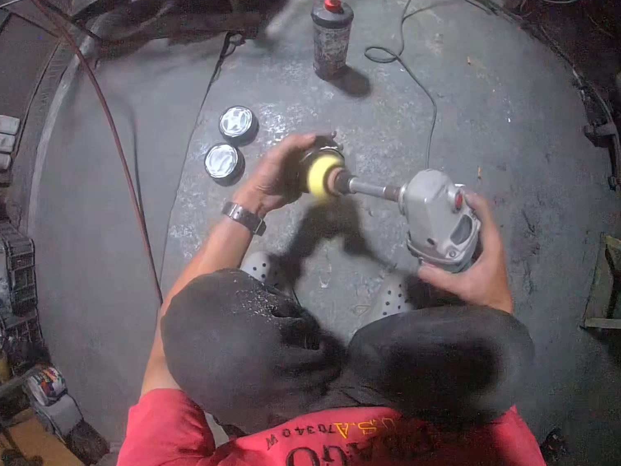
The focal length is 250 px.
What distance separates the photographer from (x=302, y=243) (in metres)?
0.607

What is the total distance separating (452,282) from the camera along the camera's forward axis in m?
0.237

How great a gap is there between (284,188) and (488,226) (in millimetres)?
282

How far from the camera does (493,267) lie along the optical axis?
0.227 metres

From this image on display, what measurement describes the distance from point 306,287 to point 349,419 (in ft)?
1.350

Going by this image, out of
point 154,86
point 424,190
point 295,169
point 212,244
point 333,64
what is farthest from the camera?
point 154,86

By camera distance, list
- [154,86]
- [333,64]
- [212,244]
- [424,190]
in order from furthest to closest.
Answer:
[154,86] → [333,64] → [212,244] → [424,190]

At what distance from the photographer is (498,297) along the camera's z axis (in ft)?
0.743

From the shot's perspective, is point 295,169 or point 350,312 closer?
point 295,169

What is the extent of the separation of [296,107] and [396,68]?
31.0 cm

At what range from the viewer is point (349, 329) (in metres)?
0.613

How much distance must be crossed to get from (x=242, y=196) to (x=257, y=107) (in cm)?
36.6

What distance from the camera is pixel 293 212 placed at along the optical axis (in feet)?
1.987

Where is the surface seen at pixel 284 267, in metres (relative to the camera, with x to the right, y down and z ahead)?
(-0.061, 0.082, 0.599)

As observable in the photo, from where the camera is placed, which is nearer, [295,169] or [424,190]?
[424,190]

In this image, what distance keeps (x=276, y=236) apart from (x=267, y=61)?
489 millimetres

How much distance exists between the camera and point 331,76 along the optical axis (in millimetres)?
557

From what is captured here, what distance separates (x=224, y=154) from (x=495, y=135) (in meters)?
0.763

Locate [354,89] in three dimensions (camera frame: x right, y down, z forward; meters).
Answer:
(0.117, -0.373, 0.576)

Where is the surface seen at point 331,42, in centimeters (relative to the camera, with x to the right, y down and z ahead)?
(4.7, -40.0, 42.1)

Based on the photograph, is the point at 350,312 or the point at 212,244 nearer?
the point at 212,244

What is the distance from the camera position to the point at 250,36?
577 mm

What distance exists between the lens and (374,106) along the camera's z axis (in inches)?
22.75
